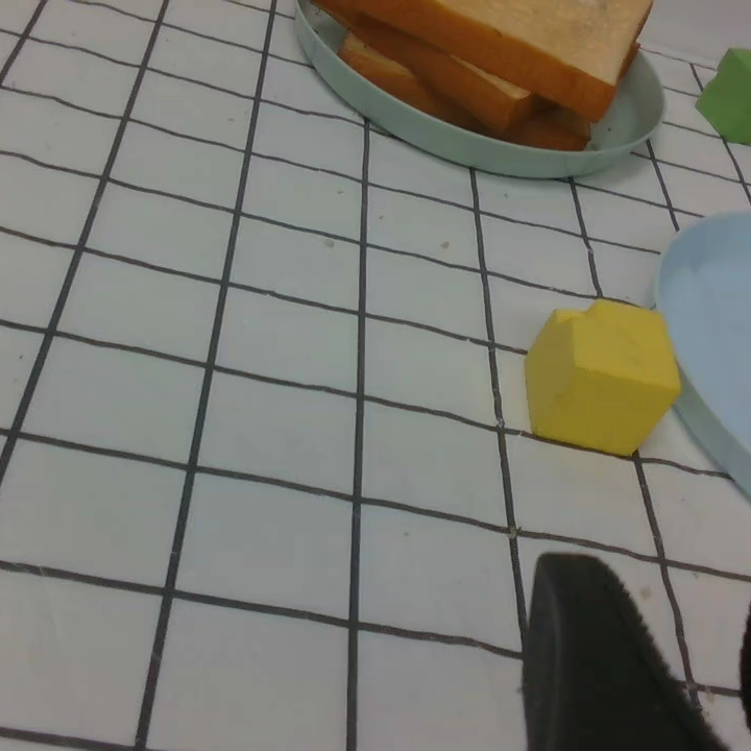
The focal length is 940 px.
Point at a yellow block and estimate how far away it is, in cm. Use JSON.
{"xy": [600, 376], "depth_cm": 29.9}
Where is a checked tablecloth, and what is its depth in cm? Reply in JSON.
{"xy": [61, 417], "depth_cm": 27.1}
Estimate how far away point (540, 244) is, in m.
0.412
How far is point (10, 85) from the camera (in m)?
0.383
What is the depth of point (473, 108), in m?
0.434
